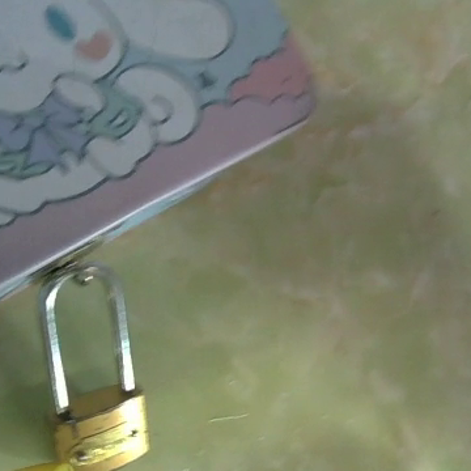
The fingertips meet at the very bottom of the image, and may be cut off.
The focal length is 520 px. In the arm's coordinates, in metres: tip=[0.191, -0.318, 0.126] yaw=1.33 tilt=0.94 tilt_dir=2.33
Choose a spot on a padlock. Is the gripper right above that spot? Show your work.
Padlock: pixel (101, 432)
Going straight down, the gripper lands at: (129, 439)
Offset right in the picture ≈ -0.010 m
Offset up in the picture ≈ 0.003 m
Picture right, in the arm's axes = (cos(yaw), sin(yaw)) = (cos(1.33), sin(1.33)) = (0.238, 0.971)
Picture up, in the arm's axes = (-sin(yaw), cos(yaw)) = (-0.971, 0.238)
Move = offset right × picture right + offset up × picture up = -0.010 × (0.238, 0.971) + 0.003 × (-0.971, 0.238) = (-0.005, -0.009) m
Goal = tip + move = (0.191, -0.318) + (-0.005, -0.009) = (0.186, -0.327) m
Length of the move = √((-0.005)² + (-0.009)²) = 0.010 m
Lined up (within 0.02 m)? 0.010 < 0.02, so yes
